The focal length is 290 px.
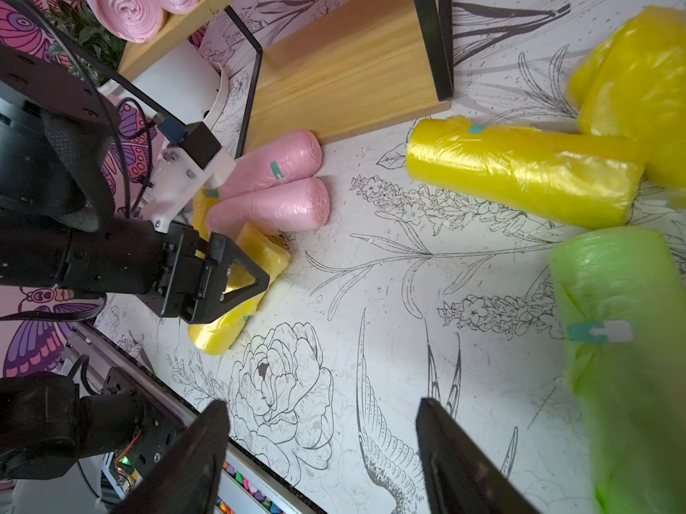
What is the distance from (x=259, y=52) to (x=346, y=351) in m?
0.453

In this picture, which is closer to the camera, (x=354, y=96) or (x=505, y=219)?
(x=505, y=219)

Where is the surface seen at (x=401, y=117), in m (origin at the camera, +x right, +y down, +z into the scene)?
(0.059, -0.134, 0.301)

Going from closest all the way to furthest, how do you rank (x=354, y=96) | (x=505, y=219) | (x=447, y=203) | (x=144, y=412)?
(x=505, y=219)
(x=447, y=203)
(x=354, y=96)
(x=144, y=412)

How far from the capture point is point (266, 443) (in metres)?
0.279

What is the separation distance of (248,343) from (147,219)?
162 millimetres

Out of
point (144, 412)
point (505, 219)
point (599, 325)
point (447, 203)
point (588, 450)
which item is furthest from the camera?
point (144, 412)

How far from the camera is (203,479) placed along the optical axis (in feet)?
0.251

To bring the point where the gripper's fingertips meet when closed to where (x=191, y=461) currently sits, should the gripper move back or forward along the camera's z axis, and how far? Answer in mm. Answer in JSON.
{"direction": "back", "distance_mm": 27}

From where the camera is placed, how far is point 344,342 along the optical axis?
0.885 ft

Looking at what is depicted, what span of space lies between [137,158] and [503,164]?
0.701m

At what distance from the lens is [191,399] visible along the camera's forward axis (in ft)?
1.121

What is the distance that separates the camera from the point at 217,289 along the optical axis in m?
0.221

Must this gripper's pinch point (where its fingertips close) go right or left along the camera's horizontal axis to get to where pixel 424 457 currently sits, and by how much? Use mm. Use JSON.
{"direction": "right", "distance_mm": 32}

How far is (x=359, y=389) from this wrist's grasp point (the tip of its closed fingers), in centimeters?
16.8

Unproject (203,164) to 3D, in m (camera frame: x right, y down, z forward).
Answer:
(-0.119, -0.074, 0.236)

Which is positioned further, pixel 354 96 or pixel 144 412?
pixel 144 412

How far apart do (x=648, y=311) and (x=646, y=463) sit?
2.51 inches

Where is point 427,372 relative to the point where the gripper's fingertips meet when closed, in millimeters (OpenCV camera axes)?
(72, 34, 136)

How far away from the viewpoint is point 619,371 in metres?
0.152

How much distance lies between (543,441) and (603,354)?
0.070 meters

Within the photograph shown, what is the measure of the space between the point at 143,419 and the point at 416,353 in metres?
0.358

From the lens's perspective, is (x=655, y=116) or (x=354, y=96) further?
(x=354, y=96)

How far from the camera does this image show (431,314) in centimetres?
24.1

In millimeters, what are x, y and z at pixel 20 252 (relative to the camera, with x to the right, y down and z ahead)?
(-180, -2, 147)

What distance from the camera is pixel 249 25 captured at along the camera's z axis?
1.729 ft

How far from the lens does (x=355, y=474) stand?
0.235m
